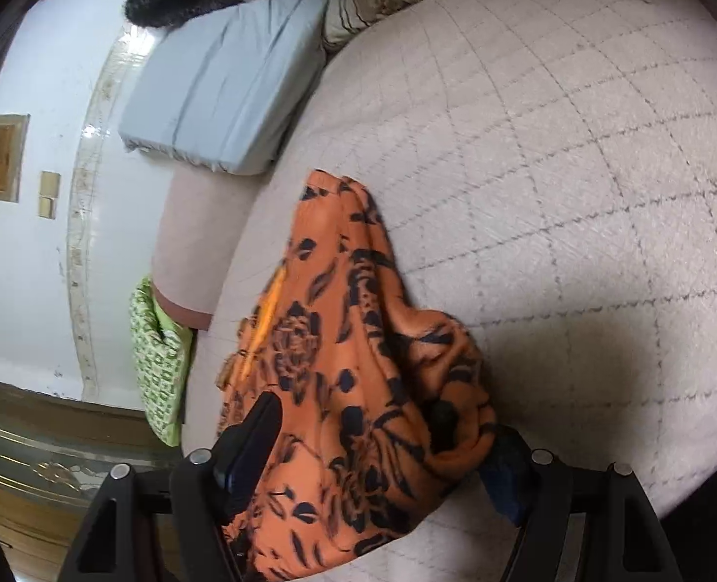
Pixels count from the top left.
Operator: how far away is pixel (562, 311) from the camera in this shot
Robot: roughly 3 inches
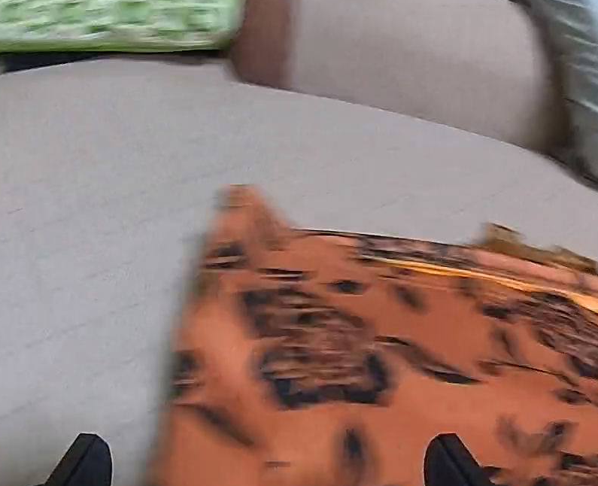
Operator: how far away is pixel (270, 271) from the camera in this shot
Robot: roughly 9 inches
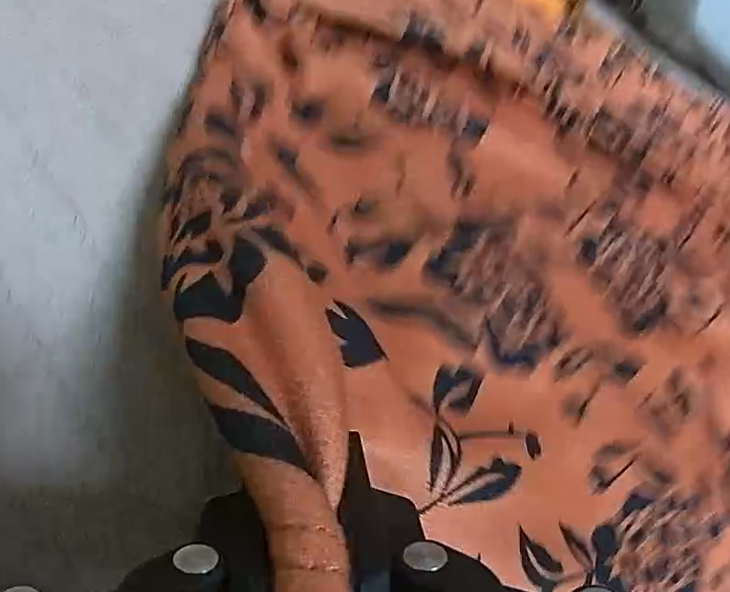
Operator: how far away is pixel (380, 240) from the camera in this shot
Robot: roughly 9 inches
